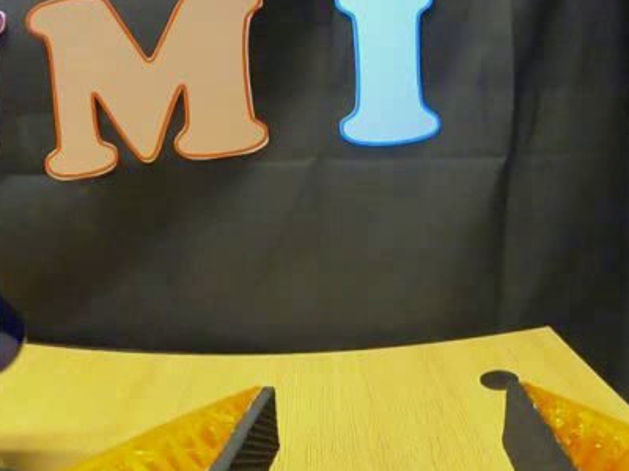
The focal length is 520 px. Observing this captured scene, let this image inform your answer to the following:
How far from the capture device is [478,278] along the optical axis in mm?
771

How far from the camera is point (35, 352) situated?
2.377 ft

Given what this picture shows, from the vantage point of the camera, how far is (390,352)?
2.308 ft

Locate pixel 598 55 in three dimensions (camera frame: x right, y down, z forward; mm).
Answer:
(448, -327, 694)

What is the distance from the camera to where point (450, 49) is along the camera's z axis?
27.30 inches

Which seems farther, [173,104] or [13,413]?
[173,104]

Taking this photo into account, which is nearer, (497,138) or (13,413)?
(13,413)

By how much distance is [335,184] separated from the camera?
2.362ft

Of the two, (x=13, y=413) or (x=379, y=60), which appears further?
(x=379, y=60)

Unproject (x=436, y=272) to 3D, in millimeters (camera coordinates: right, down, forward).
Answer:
(182, 63, 762)

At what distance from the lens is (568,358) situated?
61.9 centimetres

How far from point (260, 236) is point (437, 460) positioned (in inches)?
16.45

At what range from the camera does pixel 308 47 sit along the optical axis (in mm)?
677

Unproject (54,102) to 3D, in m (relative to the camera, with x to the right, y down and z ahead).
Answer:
(-0.381, -0.209, 0.660)

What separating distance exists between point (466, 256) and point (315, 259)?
0.746ft

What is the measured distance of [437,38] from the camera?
68.8 centimetres

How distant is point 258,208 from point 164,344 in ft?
0.93

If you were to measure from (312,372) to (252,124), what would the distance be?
38.5 centimetres

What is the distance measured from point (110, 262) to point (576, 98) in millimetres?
765

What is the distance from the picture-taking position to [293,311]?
761mm

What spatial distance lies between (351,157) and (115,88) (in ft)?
1.16
